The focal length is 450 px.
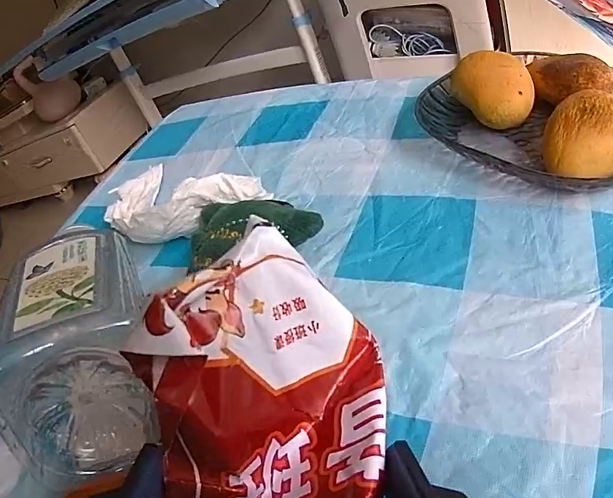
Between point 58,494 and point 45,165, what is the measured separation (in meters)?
1.54

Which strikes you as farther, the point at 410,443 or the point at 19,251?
the point at 19,251

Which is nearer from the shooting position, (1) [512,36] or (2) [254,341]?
(2) [254,341]

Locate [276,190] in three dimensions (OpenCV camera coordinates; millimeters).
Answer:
(-16, -33, 248)

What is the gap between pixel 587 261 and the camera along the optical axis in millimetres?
155

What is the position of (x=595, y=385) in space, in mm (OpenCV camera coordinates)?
(94, 38, 118)

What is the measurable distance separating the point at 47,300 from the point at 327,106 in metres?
0.24

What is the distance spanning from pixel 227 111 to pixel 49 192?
147.6cm

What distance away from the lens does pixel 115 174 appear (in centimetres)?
34.2

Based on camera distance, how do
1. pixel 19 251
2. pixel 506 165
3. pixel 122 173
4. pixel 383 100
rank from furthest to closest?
pixel 19 251 → pixel 122 173 → pixel 383 100 → pixel 506 165

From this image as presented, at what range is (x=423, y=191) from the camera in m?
0.21

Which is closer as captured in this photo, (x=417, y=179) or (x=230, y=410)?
(x=230, y=410)

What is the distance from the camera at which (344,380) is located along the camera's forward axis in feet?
0.38

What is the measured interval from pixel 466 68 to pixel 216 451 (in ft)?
0.79

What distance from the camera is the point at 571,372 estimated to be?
0.408ft

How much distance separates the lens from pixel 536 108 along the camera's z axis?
23.3 cm

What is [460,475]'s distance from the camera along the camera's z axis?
112 millimetres

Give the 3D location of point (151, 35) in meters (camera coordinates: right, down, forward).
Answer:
(-0.479, -0.725, 1.295)

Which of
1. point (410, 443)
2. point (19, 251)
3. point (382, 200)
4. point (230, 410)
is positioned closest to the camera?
point (230, 410)

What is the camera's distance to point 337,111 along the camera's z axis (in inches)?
11.83

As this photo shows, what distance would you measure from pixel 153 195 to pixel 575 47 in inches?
34.32

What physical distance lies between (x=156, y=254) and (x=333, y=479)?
0.577 feet

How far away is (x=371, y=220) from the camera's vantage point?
0.681 feet
